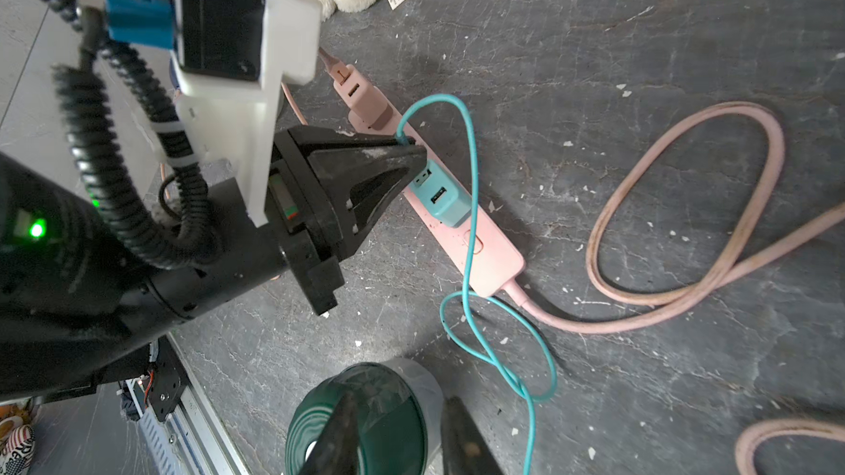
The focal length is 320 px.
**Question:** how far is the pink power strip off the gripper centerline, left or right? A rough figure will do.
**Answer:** Right: 7 cm

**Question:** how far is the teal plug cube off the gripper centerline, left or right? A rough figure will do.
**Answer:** Right: 2 cm

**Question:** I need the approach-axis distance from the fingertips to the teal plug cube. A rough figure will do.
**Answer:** 15 cm

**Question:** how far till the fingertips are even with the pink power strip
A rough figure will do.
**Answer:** 14 cm

